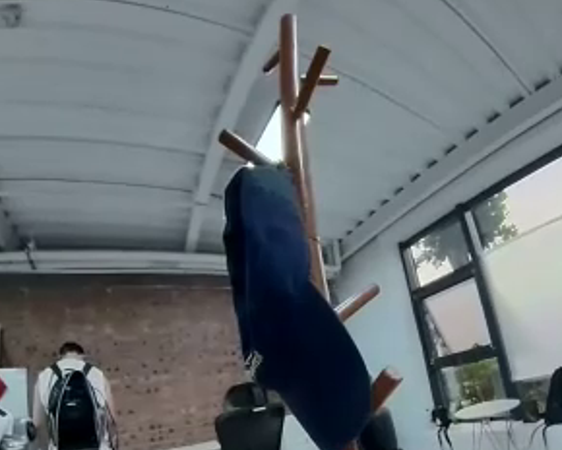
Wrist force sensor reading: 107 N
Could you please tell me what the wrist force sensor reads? 107 N
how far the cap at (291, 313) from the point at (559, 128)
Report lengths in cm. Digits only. 268
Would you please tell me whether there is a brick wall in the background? Yes, there is a brick wall in the background.
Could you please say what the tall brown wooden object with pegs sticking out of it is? A coat rack
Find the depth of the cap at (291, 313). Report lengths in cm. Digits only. 21
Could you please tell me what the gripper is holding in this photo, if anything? Nothing that can be seen
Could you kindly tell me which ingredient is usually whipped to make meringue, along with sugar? Egg whites
